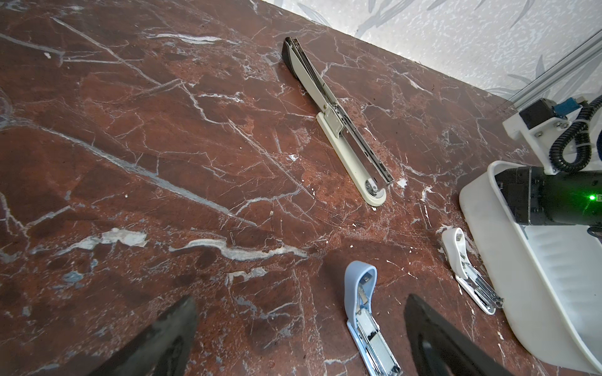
The side offset from the fingertips to the long stapler located at [337, 126] works out to 57 millimeters to the right.
The side of the gripper that the white tray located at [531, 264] is on is the right.
In the gripper's forward direction, the gap from the tips to the long stapler located at [337, 126] measures 240 millimeters.
Lining the jaws up with the blue stapler located at [381, 363] requires a translation of 72 millimeters to the right and 124 millimeters down.
The TCP, moving up or down in the tool frame to center on the long stapler located at [337, 126], needs to go 26 millimeters up.
